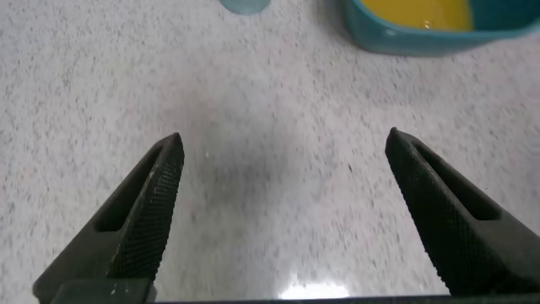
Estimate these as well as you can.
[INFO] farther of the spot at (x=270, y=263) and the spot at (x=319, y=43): the spot at (x=319, y=43)
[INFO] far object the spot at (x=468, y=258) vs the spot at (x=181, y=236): the spot at (x=181, y=236)
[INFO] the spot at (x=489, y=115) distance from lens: 313 millimetres
